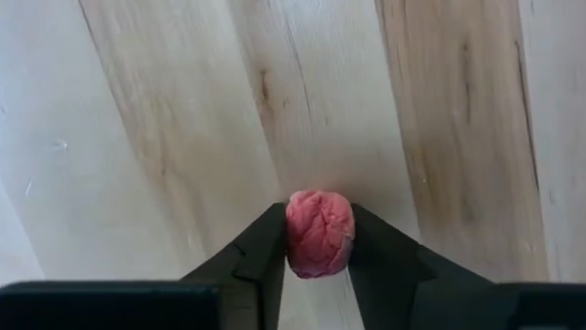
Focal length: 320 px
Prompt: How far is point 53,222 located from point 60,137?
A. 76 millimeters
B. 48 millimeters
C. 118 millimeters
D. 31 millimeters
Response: D

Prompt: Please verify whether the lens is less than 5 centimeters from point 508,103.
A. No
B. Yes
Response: A

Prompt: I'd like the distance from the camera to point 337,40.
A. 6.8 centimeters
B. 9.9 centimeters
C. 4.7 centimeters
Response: B

